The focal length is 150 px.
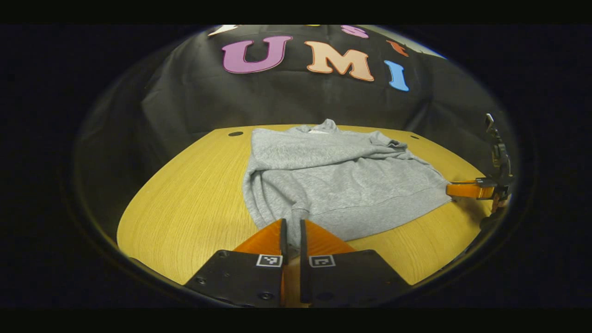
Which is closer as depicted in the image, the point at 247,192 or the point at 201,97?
the point at 247,192

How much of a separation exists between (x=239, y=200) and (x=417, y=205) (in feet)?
0.91

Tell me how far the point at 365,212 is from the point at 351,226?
0.03 meters

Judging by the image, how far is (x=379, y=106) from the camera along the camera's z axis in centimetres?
61.7

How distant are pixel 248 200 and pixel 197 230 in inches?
3.32

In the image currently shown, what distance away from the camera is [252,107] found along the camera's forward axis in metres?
0.61

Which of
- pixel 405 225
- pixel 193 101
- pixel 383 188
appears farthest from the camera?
pixel 193 101

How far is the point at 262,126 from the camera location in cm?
65.5

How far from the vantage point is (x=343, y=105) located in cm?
64.4

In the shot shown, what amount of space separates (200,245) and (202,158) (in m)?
0.28

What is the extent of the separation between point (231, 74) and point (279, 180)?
25.03 inches

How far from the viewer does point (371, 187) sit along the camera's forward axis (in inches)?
8.40

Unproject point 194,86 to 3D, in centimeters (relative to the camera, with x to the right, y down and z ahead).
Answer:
(-47.6, -44.8, 45.5)

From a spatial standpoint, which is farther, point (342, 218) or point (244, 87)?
point (244, 87)

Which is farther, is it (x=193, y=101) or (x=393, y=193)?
(x=193, y=101)

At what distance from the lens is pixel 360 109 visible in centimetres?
64.3

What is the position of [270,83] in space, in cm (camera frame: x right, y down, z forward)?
(-11.5, -45.0, 55.7)

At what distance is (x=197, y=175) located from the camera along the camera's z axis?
25.5 cm

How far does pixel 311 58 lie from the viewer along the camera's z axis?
1.621 ft

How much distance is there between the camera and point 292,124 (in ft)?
2.31

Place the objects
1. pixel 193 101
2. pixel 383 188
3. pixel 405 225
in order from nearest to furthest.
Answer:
pixel 405 225, pixel 383 188, pixel 193 101

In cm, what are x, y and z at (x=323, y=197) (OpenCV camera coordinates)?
(3.8, 4.1, 19.4)

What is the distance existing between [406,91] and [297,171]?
86.9cm
